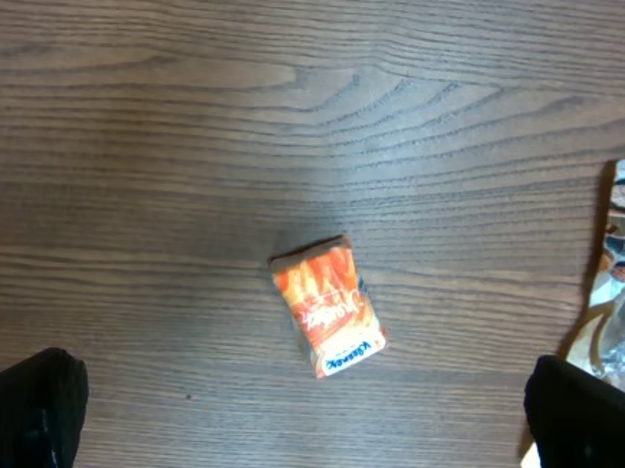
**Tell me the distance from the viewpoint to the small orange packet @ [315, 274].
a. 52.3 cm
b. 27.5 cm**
b. 27.5 cm

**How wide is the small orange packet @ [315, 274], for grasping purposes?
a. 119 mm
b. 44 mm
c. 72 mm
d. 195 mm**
b. 44 mm

